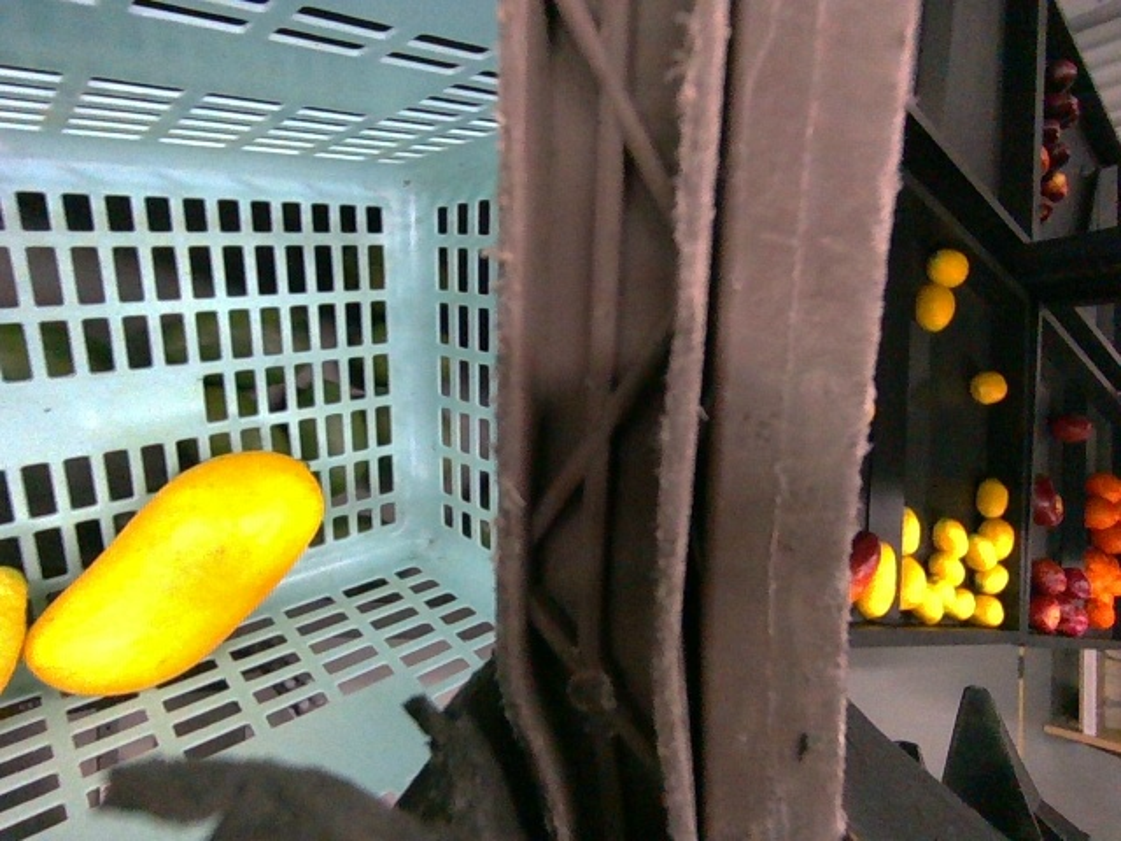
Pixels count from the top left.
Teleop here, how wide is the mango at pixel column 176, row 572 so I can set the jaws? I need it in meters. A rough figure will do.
0.06 m
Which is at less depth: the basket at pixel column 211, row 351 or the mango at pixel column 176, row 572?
The mango
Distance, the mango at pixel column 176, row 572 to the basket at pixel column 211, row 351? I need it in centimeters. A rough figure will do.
10 cm
